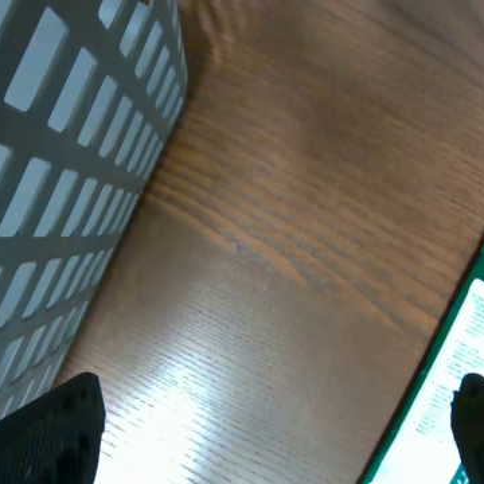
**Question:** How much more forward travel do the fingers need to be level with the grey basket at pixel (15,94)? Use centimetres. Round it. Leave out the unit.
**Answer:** 4

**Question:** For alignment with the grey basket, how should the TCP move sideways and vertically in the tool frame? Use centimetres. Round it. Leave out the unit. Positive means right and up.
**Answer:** -7, 6

